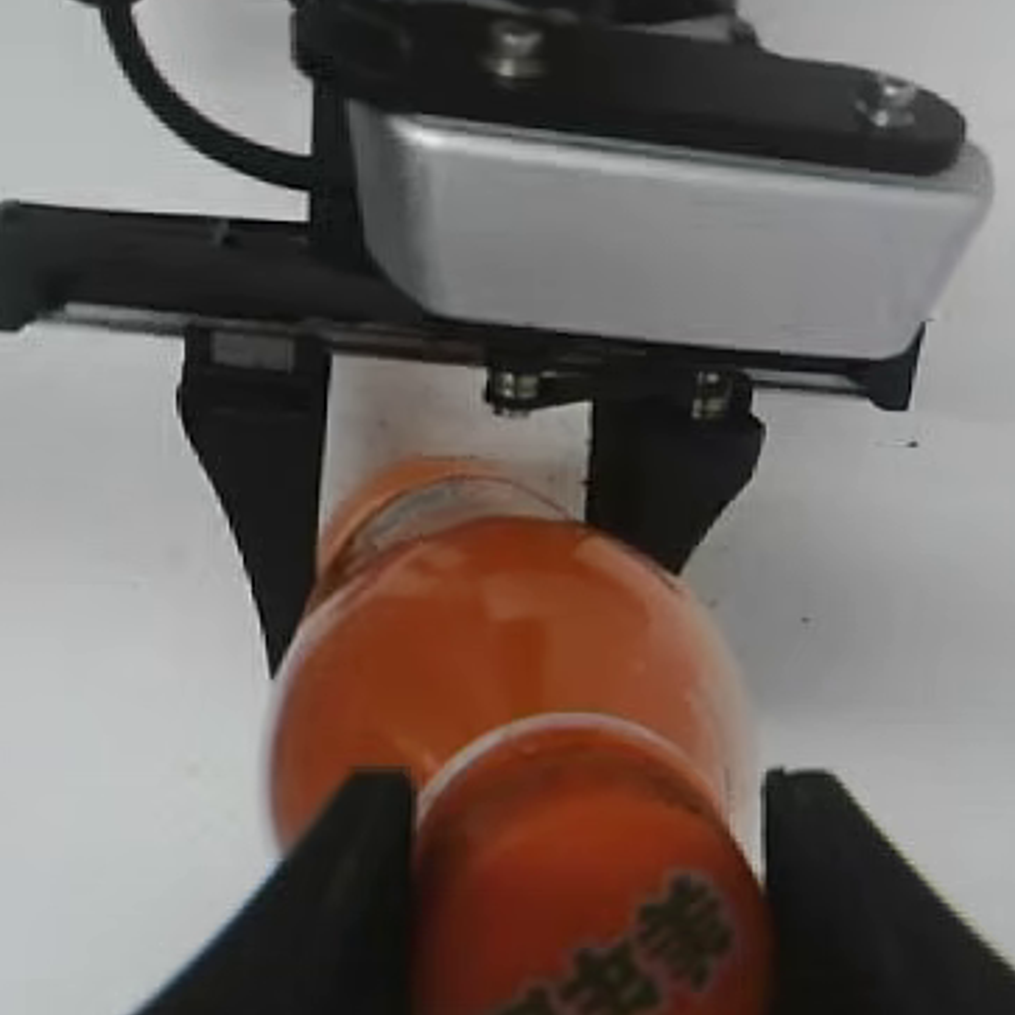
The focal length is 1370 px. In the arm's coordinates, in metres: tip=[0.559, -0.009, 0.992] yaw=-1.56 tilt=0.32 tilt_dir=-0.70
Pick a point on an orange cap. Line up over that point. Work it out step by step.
Orange cap: at (594, 980)
Where the gripper would land: (594, 871)
Error right in the picture: about -0.005 m
Error up in the picture: about 0.000 m
Picture right, in the arm's axes = (cos(yaw), sin(yaw)) = (cos(-1.56), sin(-1.56)) = (0.011, -1.000)
Picture up, in the arm's axes = (-sin(yaw), cos(yaw)) = (1.000, 0.011)
Move = error right * picture right + error up * picture up = -0.005 * (0.011, -1.000) + 0.000 * (1.000, 0.011) = (0.000, 0.005) m
Target = tip + move = (0.559, -0.009) + (0.000, 0.005) = (0.559, -0.004) m
Distance to move = sqrt(0.000^2 + 0.005^2) = 0.005 m
Already lined up (within 0.02 m)? 0.005 < 0.02, so yes
